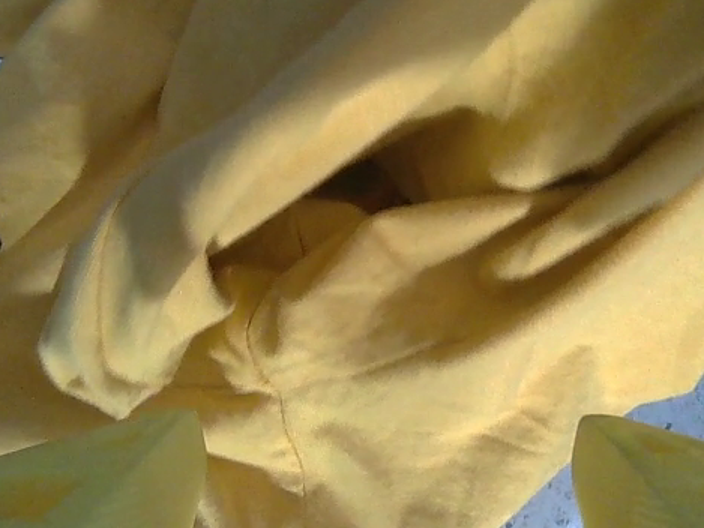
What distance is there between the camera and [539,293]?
0.455ft

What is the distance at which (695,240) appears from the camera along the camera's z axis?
0.127 m

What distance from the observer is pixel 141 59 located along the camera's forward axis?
0.176 meters

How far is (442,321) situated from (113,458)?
9.1 cm

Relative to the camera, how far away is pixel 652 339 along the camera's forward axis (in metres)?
0.156

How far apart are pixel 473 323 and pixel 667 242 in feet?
0.160

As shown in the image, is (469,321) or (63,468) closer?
(63,468)

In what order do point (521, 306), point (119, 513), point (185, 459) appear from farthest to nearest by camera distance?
point (521, 306) → point (185, 459) → point (119, 513)

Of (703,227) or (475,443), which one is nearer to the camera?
(703,227)

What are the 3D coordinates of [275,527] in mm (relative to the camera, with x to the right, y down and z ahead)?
(-24, 82, 188)

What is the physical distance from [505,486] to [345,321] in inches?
3.18

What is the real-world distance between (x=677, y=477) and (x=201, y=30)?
150mm

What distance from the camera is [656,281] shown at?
0.135 meters

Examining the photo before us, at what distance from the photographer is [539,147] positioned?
0.398 feet

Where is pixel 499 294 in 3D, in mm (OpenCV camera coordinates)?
(36, 8, 143)

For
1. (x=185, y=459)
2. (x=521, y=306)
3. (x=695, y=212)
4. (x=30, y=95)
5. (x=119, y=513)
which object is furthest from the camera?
(x=30, y=95)

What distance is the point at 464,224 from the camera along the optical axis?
0.135 meters

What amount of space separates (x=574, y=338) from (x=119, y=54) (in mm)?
153

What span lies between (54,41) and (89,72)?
13 mm

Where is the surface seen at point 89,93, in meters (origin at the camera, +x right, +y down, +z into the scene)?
(-0.077, -0.050, 0.171)

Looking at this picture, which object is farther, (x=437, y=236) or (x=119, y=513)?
(x=437, y=236)

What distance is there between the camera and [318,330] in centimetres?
15.2

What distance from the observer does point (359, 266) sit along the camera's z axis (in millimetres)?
143
